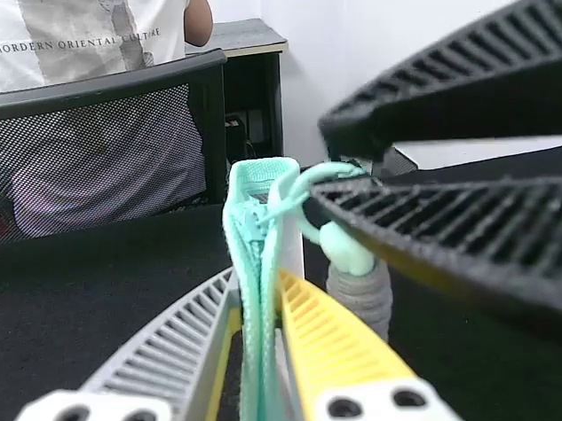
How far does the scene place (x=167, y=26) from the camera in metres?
0.613

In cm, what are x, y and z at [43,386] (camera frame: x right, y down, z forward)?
(-18.5, 13.8, 31.4)

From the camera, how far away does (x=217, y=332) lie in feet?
0.333

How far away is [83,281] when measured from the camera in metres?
0.399

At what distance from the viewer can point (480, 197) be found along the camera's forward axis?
8.0 centimetres

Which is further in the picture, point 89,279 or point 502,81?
point 89,279

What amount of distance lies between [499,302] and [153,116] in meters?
0.590

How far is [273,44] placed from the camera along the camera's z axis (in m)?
1.291

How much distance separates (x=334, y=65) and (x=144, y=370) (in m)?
1.508

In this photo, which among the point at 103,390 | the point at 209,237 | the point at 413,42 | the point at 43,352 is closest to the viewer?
the point at 103,390

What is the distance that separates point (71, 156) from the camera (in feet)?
1.872

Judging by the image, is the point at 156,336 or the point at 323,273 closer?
the point at 156,336

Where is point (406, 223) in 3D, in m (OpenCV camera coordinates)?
(0.026, 0.003, 0.086)

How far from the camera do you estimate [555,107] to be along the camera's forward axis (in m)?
0.082

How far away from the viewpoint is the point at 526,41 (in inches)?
3.38

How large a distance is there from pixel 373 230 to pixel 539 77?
45 millimetres

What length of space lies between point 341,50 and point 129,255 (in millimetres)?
1248

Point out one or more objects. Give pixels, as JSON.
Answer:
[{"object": "grey ribbed cylinder", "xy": [360, 295]}]
